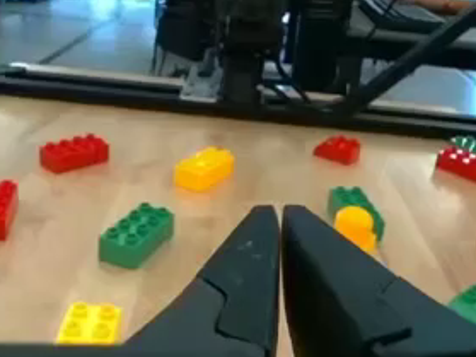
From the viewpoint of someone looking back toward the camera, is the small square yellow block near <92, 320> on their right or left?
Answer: Right.
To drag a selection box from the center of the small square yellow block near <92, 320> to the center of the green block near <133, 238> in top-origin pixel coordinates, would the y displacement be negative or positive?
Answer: Negative.
